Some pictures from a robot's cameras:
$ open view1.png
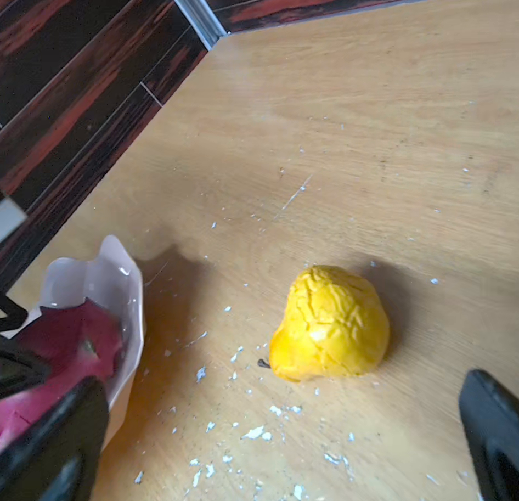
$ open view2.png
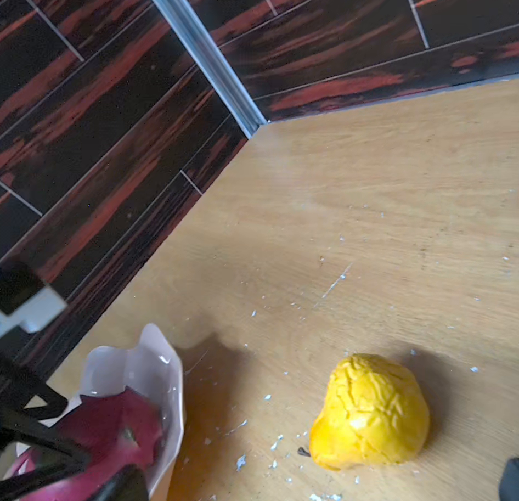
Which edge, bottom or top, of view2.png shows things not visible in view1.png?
top
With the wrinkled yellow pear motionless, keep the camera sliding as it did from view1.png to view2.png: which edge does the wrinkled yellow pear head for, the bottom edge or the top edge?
the bottom edge
